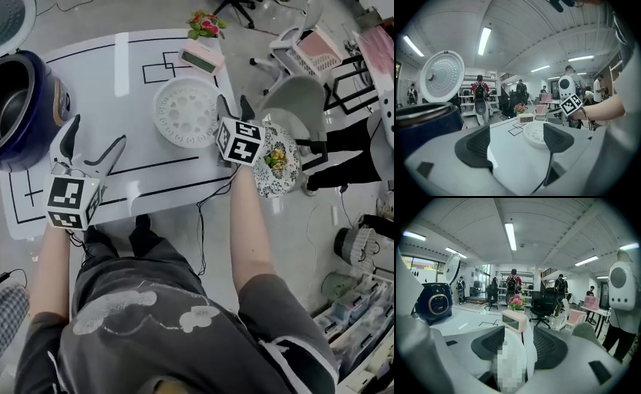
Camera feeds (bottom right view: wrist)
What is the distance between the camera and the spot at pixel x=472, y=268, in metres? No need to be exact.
3.9 meters
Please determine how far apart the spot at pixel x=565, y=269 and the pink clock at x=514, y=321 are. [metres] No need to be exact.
5.0 meters
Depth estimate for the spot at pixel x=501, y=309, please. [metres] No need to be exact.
2.7 meters
